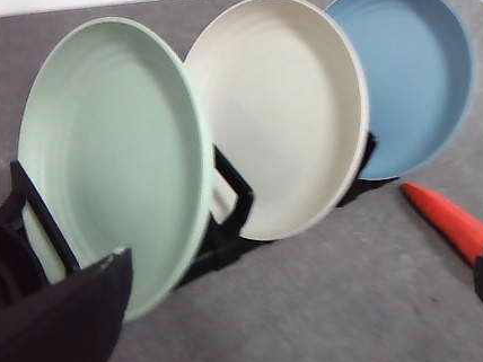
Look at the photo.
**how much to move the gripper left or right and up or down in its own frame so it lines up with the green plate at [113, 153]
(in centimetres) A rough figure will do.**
left: 14cm, down: 6cm

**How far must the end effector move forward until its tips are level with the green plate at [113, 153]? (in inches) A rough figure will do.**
10in

